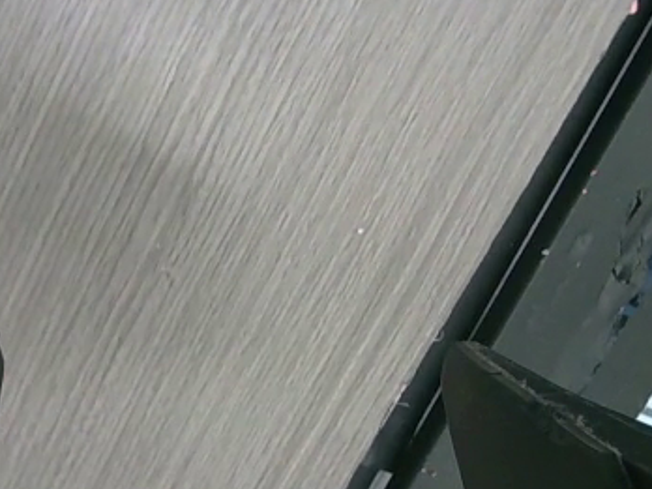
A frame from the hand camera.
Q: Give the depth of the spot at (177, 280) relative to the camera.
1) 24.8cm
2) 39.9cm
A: 1
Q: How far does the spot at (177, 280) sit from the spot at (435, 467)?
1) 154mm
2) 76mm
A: 1
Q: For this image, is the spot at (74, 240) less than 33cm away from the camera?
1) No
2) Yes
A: 2
